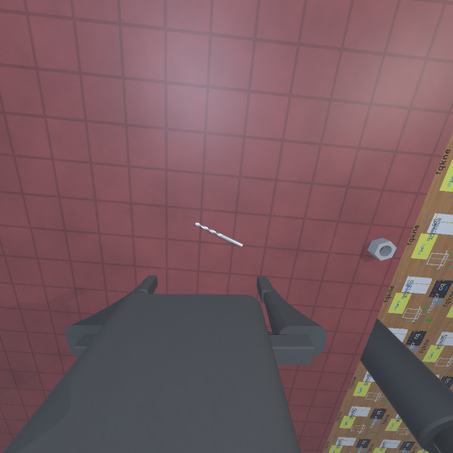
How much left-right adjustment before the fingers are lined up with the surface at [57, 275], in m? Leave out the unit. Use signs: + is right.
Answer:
-0.178
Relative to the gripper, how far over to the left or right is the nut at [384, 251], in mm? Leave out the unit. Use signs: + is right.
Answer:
180
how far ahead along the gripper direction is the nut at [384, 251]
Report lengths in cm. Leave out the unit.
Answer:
8.0
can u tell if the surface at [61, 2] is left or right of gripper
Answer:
left
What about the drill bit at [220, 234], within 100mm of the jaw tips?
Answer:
Yep
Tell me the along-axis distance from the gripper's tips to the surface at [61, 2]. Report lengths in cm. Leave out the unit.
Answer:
8.5
